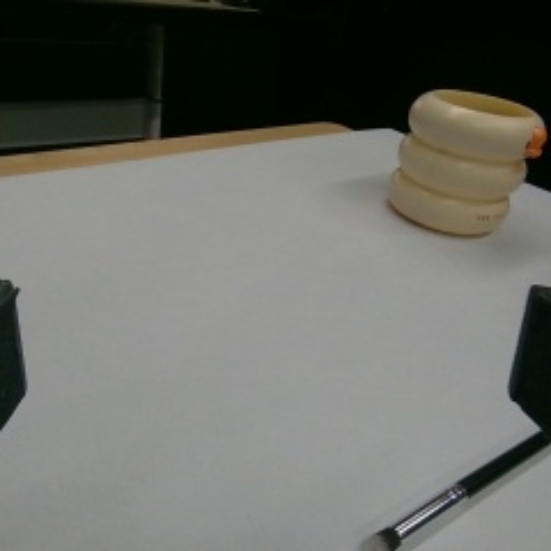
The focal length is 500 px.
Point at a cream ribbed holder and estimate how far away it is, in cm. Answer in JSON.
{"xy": [474, 138], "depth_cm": 37.0}
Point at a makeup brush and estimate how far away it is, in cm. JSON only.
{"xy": [407, 529], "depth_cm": 19.1}
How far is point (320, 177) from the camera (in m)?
0.51
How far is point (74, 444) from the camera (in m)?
0.21
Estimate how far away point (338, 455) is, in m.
0.22
